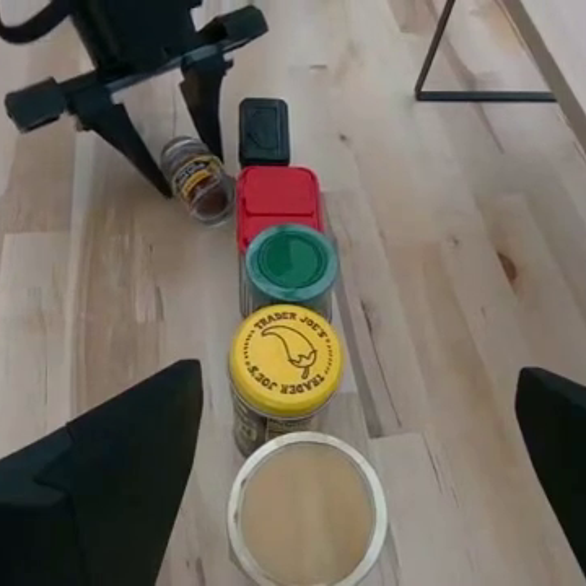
How far to go forward till I'm level with the lid at (287, 350)?
About 104 millimetres along the axis.
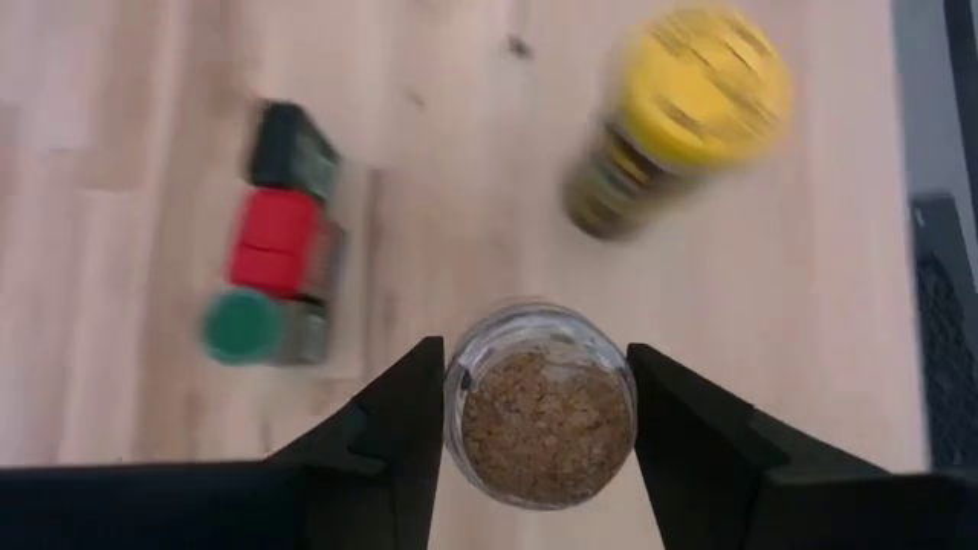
How far to go forward till I'm level with the yellow-lidded jar at (705, 97)?
About 49 millimetres along the axis.
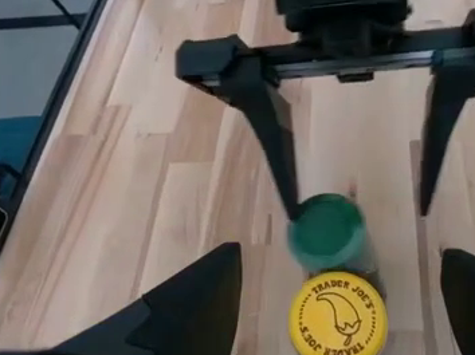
How far to go forward till I'm level with the lid at (338, 320)?
About 79 millimetres along the axis.
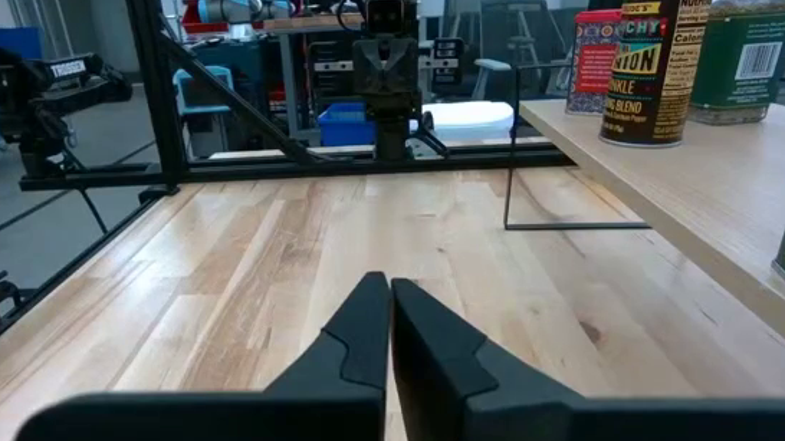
How far to go forward till I'm level with the green-lidded jar at (754, 3)?
About 240 millimetres along the axis.
